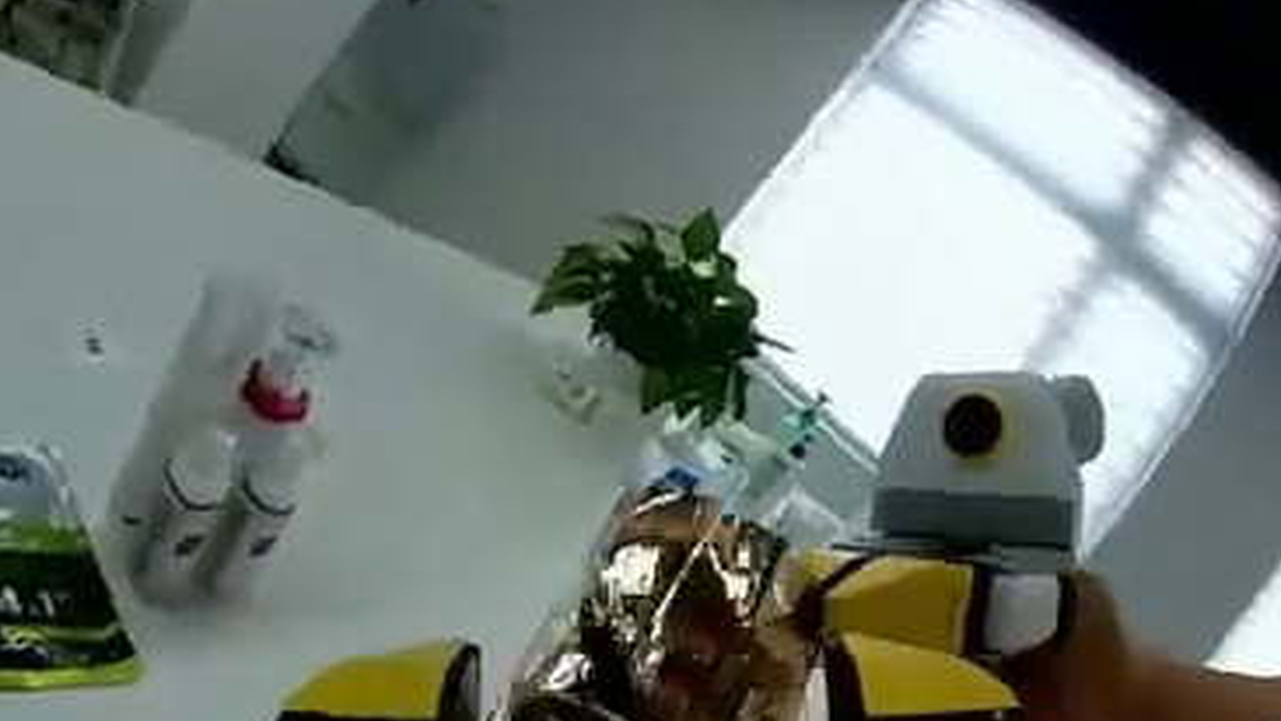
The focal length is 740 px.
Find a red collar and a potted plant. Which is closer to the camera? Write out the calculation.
Red collar: at (281, 414), depth: about 34.2 cm
Potted plant: at (663, 299), depth: about 108.0 cm
Comparison: 34.2 < 108.0
Answer: red collar
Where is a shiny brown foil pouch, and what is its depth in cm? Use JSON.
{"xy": [663, 666], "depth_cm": 11.0}
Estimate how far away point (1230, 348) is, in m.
1.98
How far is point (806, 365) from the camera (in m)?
2.51
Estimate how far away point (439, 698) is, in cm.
8.6
